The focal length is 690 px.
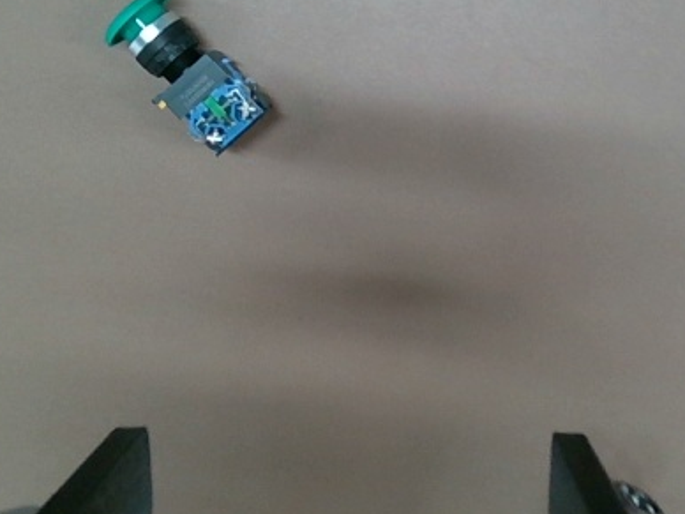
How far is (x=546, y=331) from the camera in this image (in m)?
0.376

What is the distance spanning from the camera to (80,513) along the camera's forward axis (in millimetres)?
125

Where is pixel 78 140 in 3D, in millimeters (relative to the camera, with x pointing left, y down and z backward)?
(138, -62, -366)

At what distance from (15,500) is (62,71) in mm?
259

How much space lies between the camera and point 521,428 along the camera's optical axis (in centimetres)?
39.6

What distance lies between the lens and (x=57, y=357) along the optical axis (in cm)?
40.6

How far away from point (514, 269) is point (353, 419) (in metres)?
0.127

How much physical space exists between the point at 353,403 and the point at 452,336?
0.228 ft

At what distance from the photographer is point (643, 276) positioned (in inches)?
14.26

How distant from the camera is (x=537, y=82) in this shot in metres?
0.335

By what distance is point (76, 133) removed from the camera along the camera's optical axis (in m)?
0.365

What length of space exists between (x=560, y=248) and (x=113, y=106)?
0.247 metres

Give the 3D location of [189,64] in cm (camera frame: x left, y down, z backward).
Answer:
(7.3, -9.3, -32.8)

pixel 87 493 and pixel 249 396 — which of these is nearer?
pixel 87 493

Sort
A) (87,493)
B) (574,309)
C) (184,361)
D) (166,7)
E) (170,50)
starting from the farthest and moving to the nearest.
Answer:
(184,361) > (574,309) > (166,7) > (170,50) > (87,493)

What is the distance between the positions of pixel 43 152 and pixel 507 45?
0.814ft

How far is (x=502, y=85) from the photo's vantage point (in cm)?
33.7

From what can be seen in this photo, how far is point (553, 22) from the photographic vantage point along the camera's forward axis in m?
0.325

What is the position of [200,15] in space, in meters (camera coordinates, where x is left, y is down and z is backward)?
(0.071, -0.122, -0.340)

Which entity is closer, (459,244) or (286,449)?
(459,244)

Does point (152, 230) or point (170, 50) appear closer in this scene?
point (170, 50)

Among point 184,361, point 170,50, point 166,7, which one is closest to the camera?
point 170,50

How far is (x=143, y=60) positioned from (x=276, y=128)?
0.235ft
